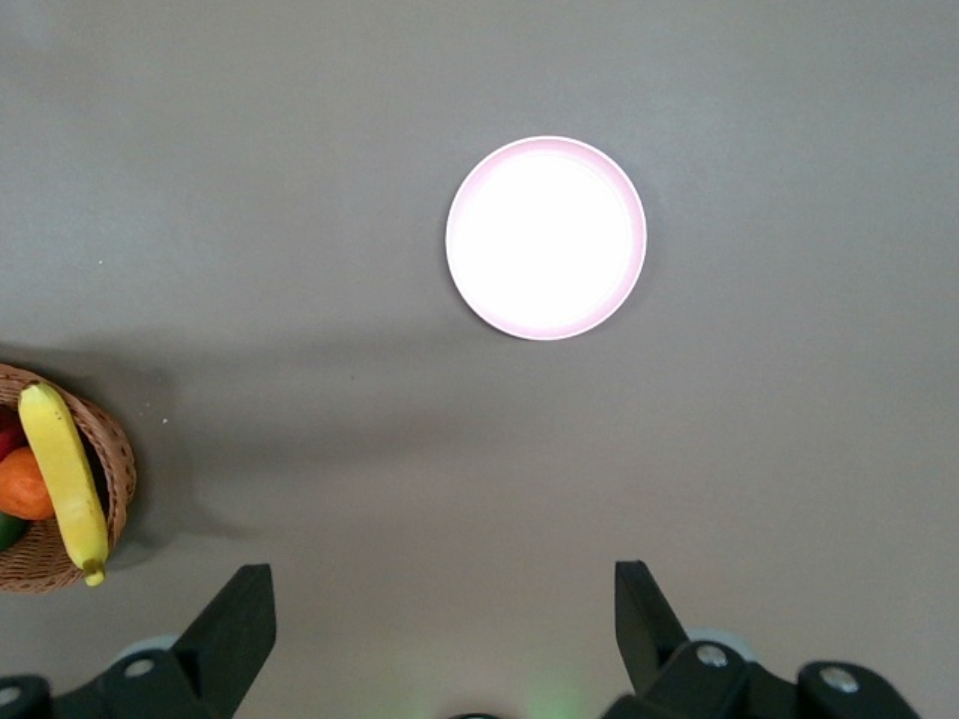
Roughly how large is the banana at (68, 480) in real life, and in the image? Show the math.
Physical size ≈ 20.1 cm
Opposite edges: (34, 383), (103, 578)
Size in the image = √((103 - 34)² + (578 - 383)²) = 207 px
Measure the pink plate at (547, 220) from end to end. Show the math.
Physical size ≈ 19.6 cm
Opposite edges: (546, 137), (546, 339)
Size in the image = 339 - 137 = 202 px
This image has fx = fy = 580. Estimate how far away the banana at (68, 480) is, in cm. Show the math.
Depth = focal length × physical size / size in the image = 580 × 20.1 / 207 = 56.3 cm
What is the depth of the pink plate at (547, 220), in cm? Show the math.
Depth = focal length × physical size / size in the image = 580 × 19.6 / 202 = 56.3 cm
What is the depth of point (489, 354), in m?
0.613
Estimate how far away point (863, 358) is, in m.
0.606
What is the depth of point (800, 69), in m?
0.554
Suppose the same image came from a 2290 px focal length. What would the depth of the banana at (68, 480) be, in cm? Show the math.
Depth = focal length × physical size / size in the image = 2290 × 20.1 / 207 = 222.4 cm
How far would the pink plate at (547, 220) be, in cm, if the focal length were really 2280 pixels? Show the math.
Depth = focal length × physical size / size in the image = 2280 × 19.6 / 202 = 221.2 cm
